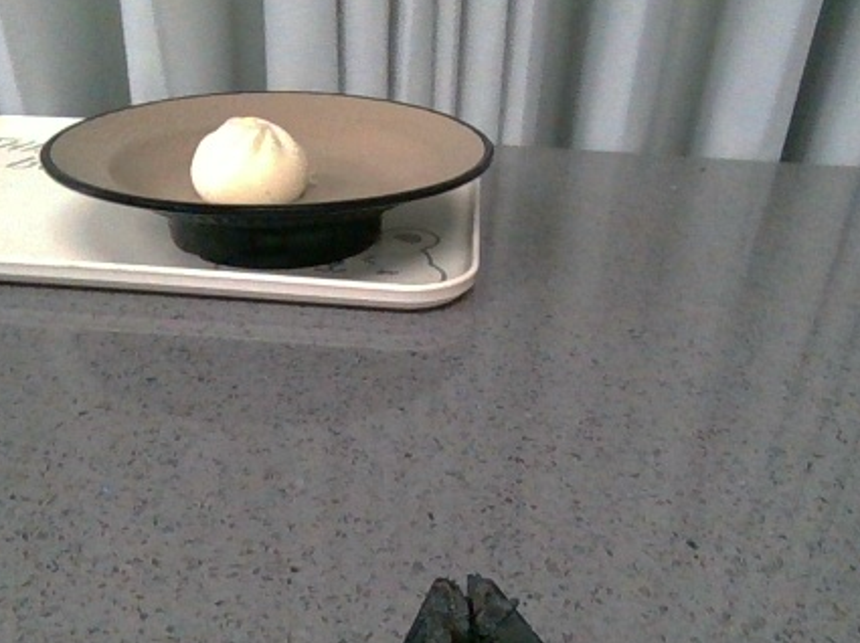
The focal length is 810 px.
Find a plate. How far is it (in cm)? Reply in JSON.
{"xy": [381, 154], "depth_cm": 47.0}
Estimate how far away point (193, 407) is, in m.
0.29
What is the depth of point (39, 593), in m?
0.21
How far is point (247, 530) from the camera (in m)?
0.23
